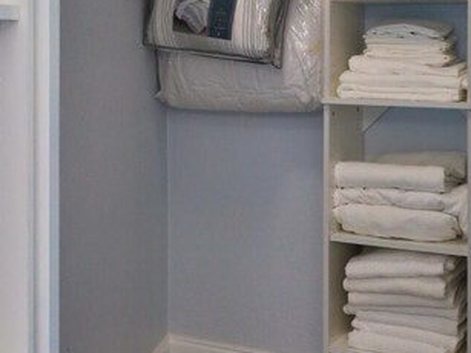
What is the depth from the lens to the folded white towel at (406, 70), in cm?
266.5
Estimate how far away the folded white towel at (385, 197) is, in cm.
266.4
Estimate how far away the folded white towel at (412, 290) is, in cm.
264.3
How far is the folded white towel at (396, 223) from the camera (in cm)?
264.5
